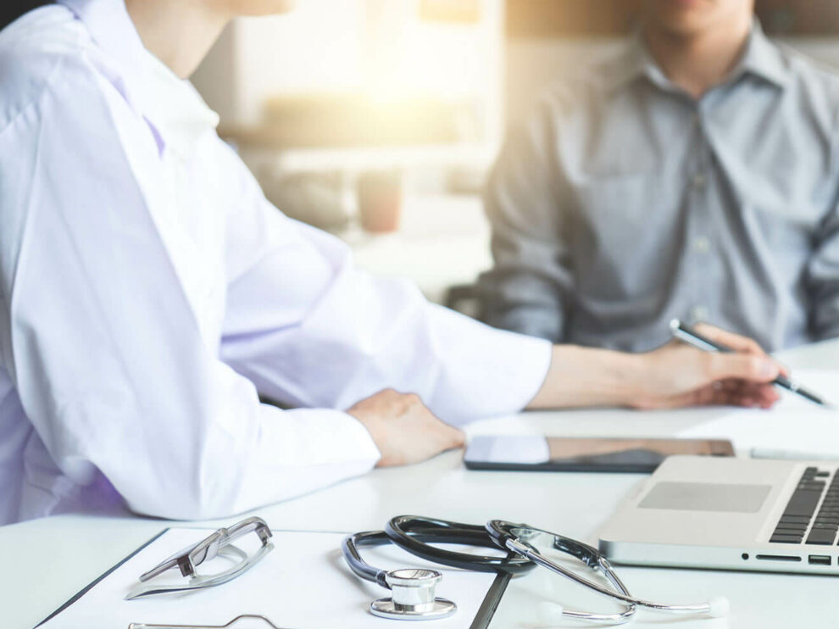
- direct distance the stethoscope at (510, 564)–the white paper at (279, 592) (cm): 13
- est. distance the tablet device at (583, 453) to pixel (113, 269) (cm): 38
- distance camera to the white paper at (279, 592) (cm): 100
